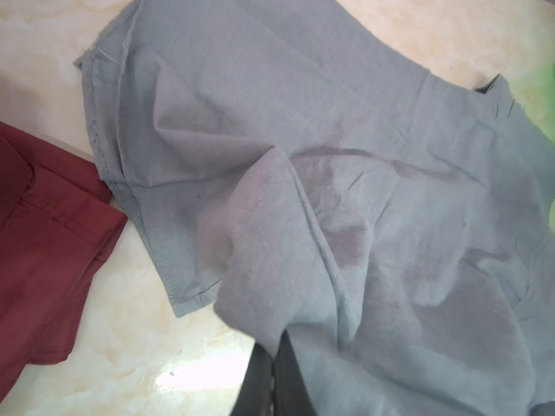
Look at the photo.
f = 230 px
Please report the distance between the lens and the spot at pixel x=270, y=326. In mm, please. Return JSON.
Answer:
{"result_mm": 90}
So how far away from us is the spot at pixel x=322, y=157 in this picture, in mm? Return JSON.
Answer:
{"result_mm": 245}
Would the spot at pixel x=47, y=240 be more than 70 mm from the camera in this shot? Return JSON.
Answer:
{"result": true}
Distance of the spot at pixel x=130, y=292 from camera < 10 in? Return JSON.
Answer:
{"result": true}
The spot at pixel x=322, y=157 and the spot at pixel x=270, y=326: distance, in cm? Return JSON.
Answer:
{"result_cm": 19}
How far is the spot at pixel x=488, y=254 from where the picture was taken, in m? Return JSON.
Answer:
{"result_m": 0.30}
